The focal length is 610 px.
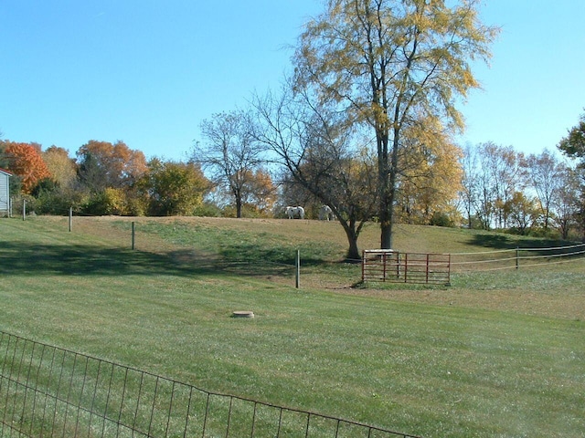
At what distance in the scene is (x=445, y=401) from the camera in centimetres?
734

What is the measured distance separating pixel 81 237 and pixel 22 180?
37.5 metres

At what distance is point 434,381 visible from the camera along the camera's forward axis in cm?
821

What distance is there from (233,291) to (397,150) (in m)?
15.5

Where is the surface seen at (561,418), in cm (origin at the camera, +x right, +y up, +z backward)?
(298, -221, -681)

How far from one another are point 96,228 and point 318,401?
114ft

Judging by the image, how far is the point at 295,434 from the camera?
6.02 metres

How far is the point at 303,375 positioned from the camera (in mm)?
8367

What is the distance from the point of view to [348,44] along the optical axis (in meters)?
33.6

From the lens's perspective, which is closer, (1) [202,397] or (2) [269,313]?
(1) [202,397]

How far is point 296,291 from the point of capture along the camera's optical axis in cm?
2186

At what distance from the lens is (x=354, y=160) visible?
32969 mm

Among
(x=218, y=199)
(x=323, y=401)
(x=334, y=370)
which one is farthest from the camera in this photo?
(x=218, y=199)

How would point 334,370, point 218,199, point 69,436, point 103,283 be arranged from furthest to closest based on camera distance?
point 218,199 > point 103,283 > point 334,370 > point 69,436

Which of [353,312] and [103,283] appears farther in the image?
[103,283]

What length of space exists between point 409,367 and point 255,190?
27623 millimetres

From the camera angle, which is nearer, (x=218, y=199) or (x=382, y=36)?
(x=382, y=36)

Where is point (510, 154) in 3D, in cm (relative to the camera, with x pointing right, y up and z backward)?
(2699, 798, -7606)

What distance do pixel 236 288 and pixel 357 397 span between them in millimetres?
14670

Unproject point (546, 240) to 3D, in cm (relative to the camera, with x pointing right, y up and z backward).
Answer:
(2268, -192, -5494)

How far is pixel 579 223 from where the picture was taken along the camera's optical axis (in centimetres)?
6438

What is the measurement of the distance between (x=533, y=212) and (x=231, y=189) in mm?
46967

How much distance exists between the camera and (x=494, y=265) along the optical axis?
40438 mm
